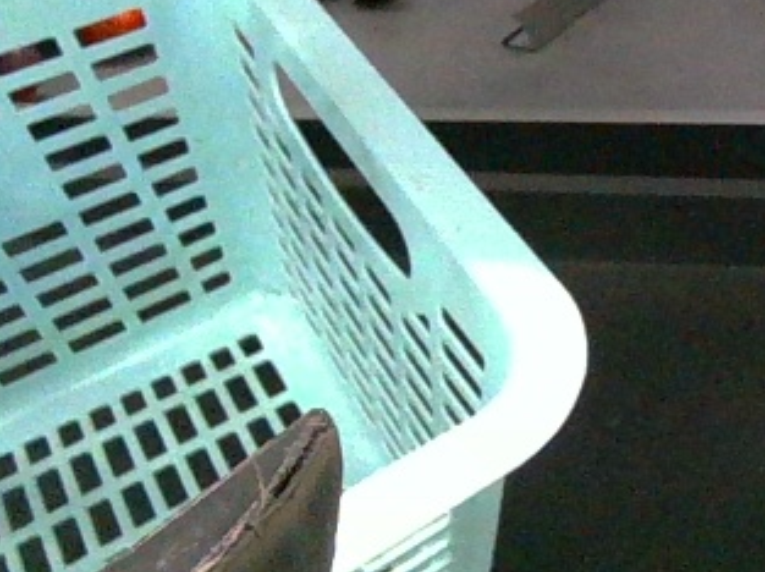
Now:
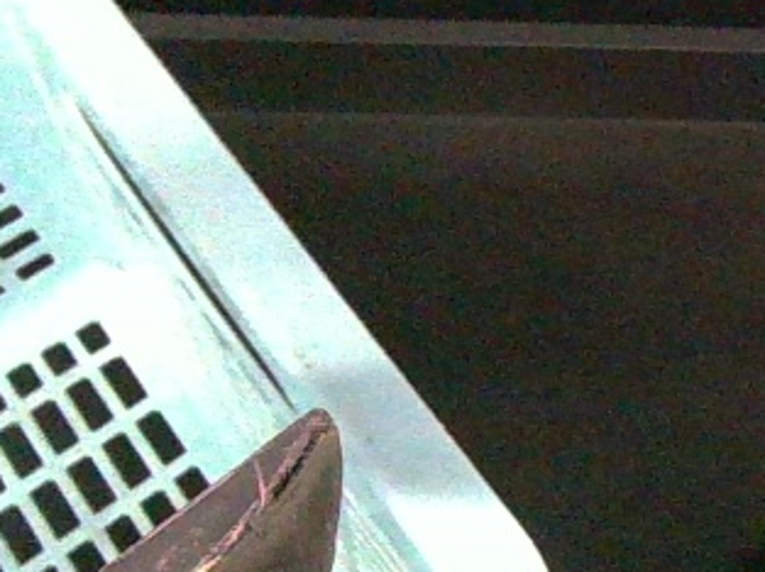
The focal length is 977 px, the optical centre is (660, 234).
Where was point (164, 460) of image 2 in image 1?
hidden
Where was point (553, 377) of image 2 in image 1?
[649, 471]
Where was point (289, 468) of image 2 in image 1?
on the gripper
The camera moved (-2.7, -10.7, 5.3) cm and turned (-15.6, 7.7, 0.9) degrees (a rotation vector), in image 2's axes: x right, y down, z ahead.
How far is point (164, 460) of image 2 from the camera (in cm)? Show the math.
Match in image 1: hidden, so can't triangulate
Depth by eye ≈ 36.9 cm
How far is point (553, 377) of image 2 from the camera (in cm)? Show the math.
Match in image 1: (649, 471)
Lens distortion: small
Without the rotation = (649, 471) rotated by (15.6, -7.7, -0.9) degrees = (520, 202)
Shift in y = 202 − 377 = -175 px
Pixels from centre = 202 − 234 = -32 px
Depth = (focal length × move down − pixels from centre × move ahead) ÷ shift = (977 × (-10.7) − (-32) × 5.3) ÷ (-175) = (-10453.9 − (-169.6)) ÷ (-175) = -10284.3 ÷ (-175) = 58.8 cm
